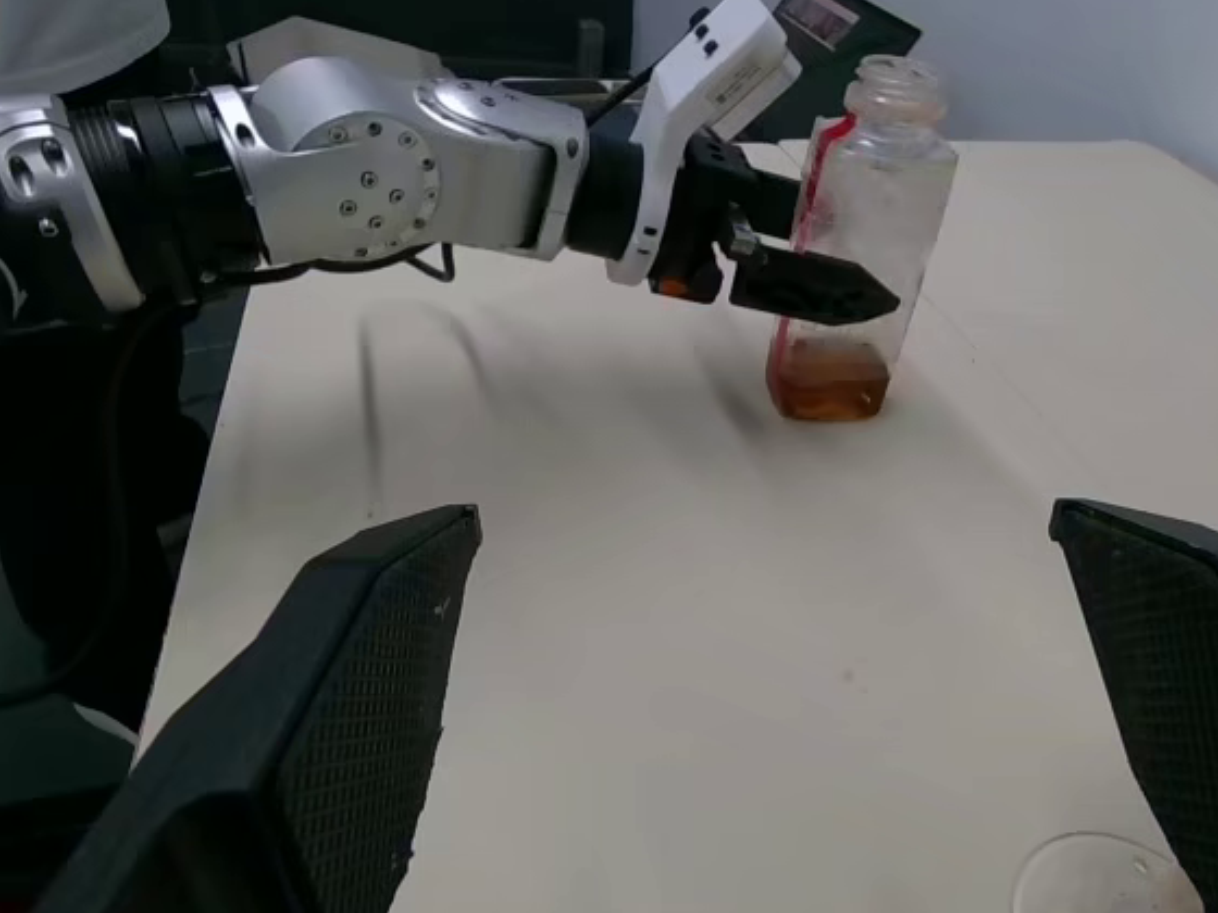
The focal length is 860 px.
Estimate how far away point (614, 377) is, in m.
0.434
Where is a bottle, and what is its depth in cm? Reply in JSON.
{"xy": [879, 168], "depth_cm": 35.0}
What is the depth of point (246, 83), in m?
0.317
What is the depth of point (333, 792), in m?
0.063
